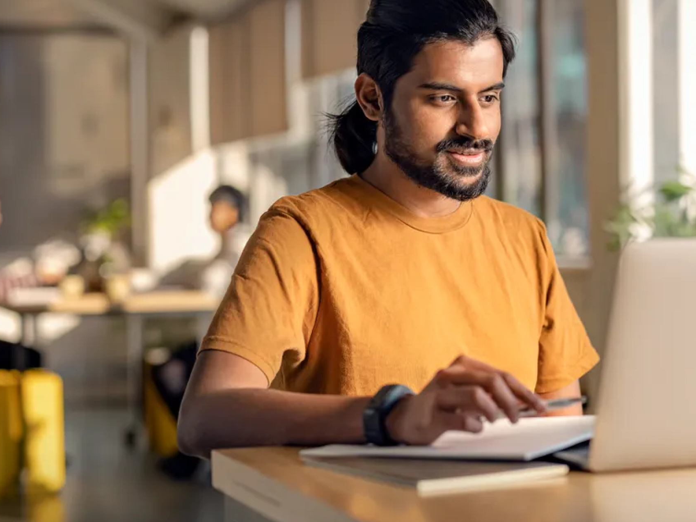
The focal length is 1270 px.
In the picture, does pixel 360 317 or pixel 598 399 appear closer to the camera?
pixel 598 399

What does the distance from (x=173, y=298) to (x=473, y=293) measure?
4.87 m

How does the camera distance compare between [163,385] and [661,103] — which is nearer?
[661,103]

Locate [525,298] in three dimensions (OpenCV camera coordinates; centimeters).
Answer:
(27, 6, 191)

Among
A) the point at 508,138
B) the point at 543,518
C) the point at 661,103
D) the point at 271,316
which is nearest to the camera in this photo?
the point at 543,518

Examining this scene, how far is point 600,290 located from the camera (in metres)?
5.06

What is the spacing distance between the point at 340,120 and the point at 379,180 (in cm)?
22

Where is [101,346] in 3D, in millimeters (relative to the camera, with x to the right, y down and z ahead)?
(-1903, 657, 9817)

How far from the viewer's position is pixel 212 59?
9.71 meters

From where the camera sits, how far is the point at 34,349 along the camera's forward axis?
21.1 ft

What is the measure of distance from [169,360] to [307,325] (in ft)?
15.6

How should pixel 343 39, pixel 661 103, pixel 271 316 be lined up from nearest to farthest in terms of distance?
pixel 271 316, pixel 661 103, pixel 343 39

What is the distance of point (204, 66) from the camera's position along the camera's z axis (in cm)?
986

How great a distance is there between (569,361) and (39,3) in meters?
8.63

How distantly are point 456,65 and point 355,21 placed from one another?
5.40 m

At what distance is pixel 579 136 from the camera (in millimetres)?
5642

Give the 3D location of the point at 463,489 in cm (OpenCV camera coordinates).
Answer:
(10, 21, 115)

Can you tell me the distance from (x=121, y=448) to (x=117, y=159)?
3.50 meters

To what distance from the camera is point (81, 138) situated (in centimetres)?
998

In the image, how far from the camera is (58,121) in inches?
391

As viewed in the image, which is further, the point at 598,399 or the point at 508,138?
the point at 508,138

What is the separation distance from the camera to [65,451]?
6959 mm

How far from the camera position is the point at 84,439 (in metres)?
7.61
